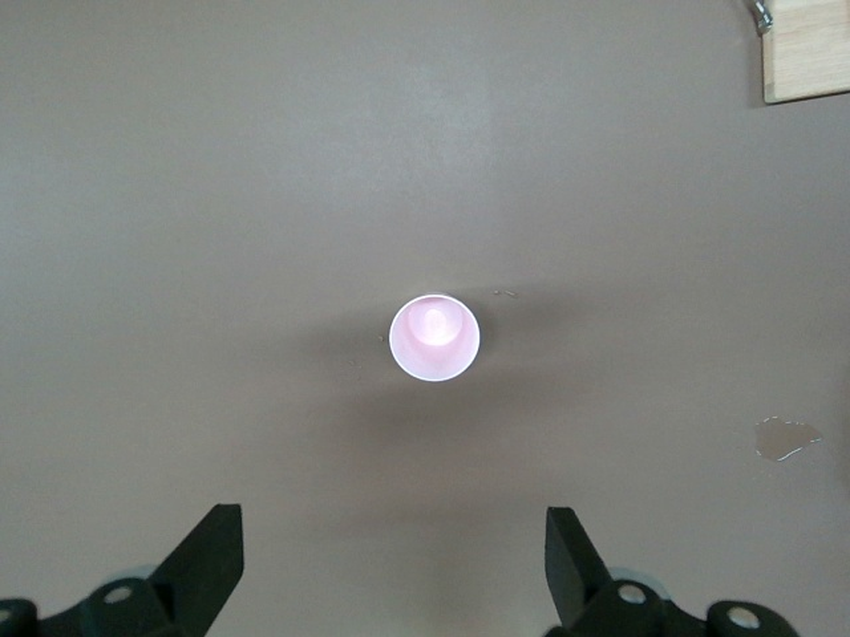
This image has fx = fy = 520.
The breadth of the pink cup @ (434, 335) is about 9 cm.
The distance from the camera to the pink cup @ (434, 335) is 52 cm.
